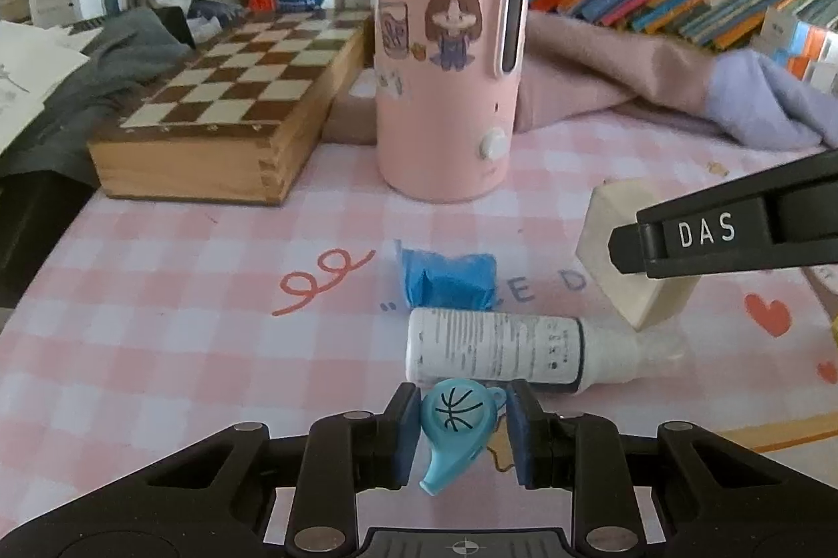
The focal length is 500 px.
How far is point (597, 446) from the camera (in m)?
0.087
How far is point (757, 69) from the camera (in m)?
0.400
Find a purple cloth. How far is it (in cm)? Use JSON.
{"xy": [760, 106], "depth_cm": 39.5}
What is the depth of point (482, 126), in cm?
27.1
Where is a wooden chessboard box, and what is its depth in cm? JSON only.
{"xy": [230, 127], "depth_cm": 26.3}
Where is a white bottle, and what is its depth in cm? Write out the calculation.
Location: (571, 356)
Edges: (542, 384), (547, 316)
Apparent size = √((547 - 542)² + (384 - 316)²) = 68 px
Physical size ≈ 2.8 cm
Depth = focal length · physical size / apparent size = 500 · 2.8 / 68 = 20.6 cm
